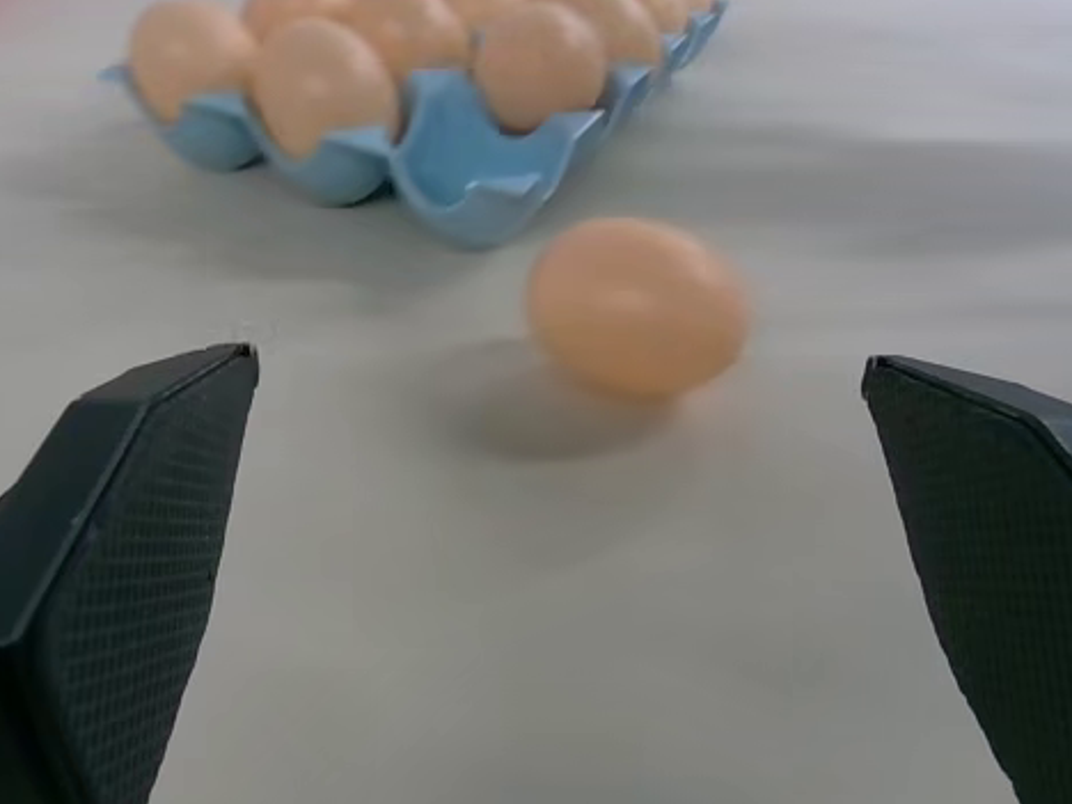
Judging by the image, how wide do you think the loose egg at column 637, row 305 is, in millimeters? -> 50 millimeters.
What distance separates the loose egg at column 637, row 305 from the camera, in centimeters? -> 19.2 centimeters.
